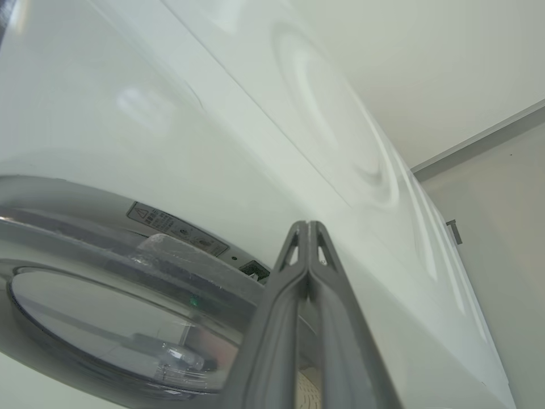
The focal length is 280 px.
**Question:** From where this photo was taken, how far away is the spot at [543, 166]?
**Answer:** 61.7 cm.

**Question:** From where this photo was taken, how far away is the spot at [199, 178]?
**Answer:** 16.3 cm.

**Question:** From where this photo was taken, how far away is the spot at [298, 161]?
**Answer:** 19.1 cm.

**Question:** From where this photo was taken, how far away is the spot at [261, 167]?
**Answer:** 16.1 cm.

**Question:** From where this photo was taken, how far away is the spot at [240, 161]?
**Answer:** 15.8 cm.

